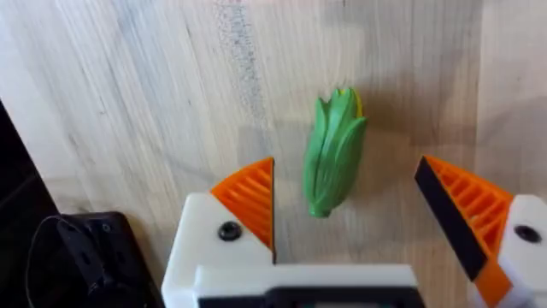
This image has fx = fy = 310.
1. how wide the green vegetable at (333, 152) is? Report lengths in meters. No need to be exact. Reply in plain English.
The estimated width of the green vegetable at (333, 152) is 0.03 m.
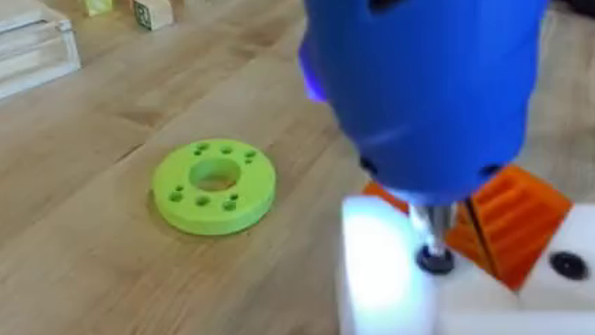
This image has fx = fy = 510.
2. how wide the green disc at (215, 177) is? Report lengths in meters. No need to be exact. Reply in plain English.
The estimated width of the green disc at (215, 177) is 0.09 m.
